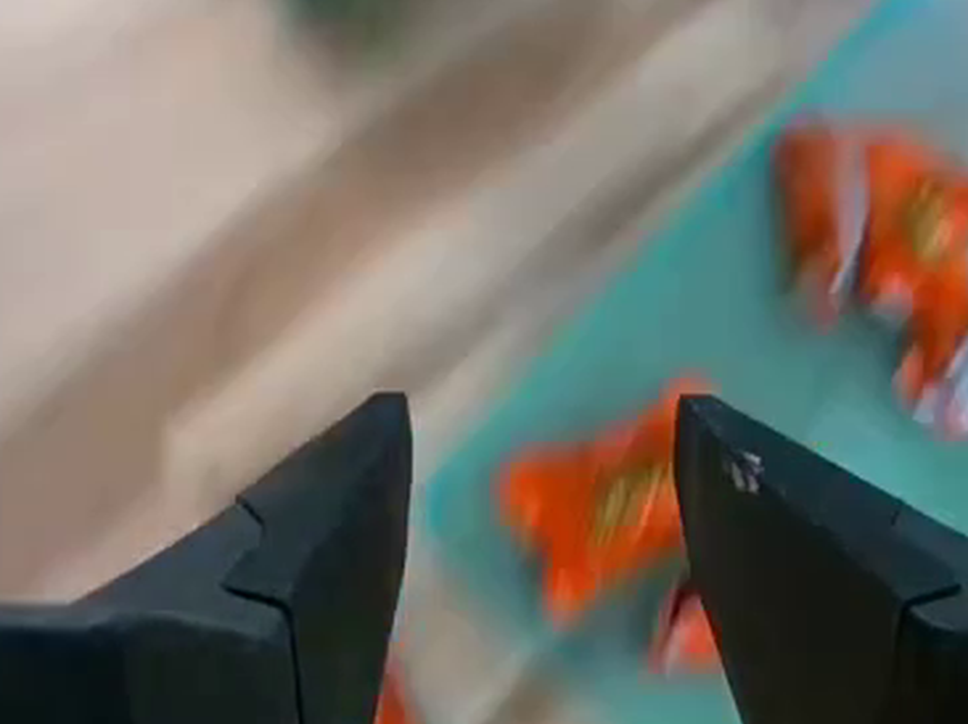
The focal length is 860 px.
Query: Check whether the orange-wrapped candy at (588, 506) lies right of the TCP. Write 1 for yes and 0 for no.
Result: 1
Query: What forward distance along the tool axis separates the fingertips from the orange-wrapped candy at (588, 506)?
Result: 13.8 cm
